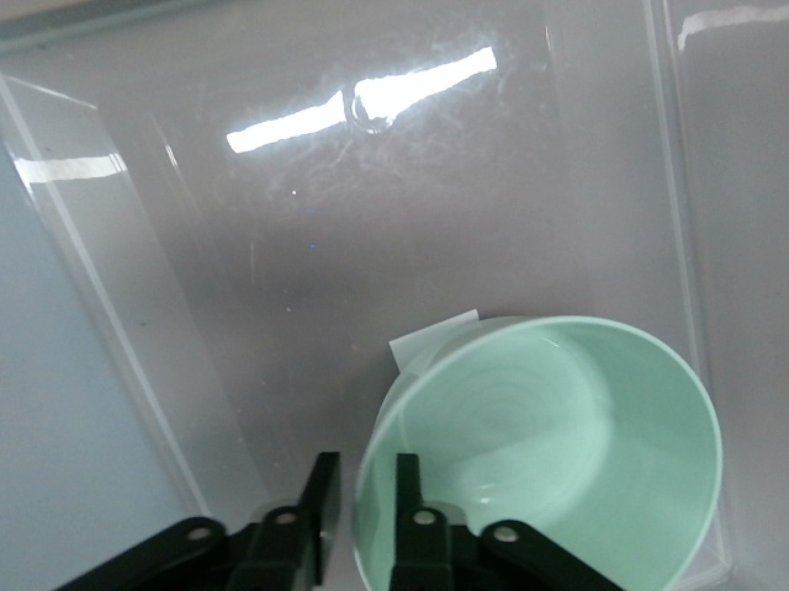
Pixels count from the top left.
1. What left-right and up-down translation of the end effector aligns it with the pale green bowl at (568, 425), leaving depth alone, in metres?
Right by 0.080 m, up by 0.009 m.
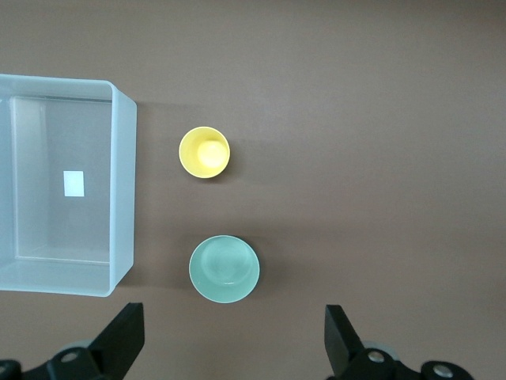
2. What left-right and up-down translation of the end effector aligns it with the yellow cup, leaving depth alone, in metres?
Left by 0.080 m, up by 0.105 m.
